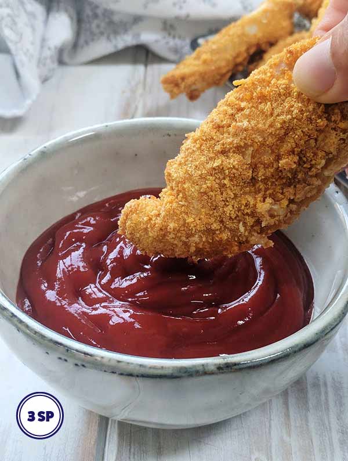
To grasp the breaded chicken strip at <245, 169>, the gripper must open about 3.7 centimeters.
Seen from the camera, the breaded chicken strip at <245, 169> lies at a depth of 22.7 centimeters.
